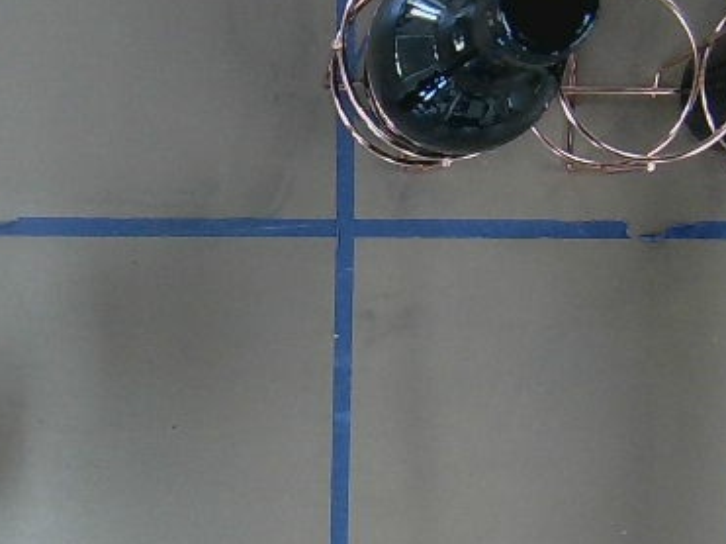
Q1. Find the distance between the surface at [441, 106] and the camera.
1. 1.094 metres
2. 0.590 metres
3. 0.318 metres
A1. 3

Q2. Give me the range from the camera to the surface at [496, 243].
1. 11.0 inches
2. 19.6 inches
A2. 2

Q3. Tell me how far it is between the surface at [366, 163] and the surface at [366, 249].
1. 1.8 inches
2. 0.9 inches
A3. 1

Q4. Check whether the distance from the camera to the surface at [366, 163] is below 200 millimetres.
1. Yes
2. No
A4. 2

